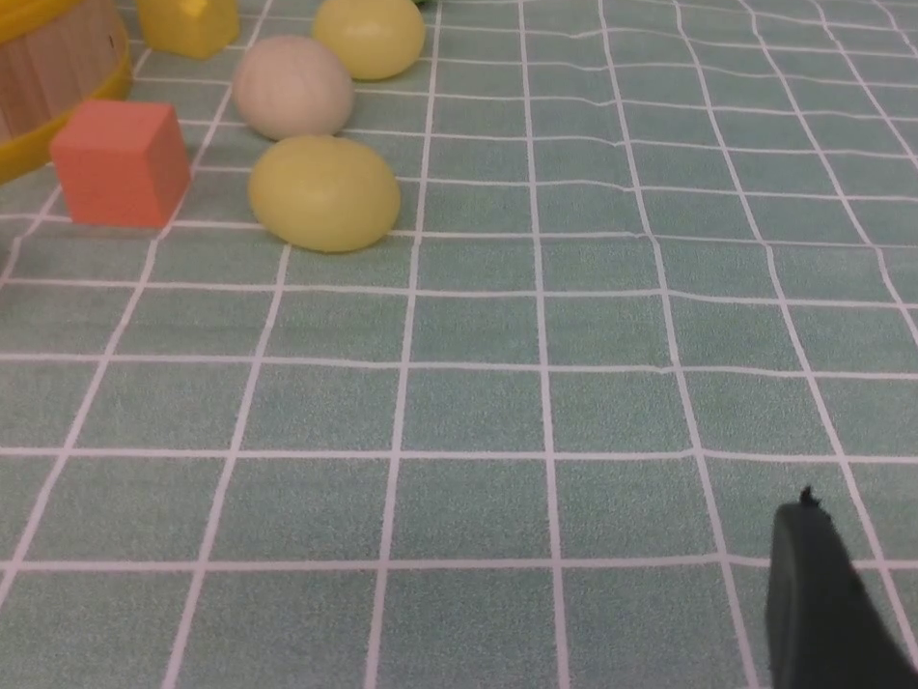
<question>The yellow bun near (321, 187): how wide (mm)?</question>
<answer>56 mm</answer>
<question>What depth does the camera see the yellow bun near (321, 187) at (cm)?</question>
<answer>32.5 cm</answer>
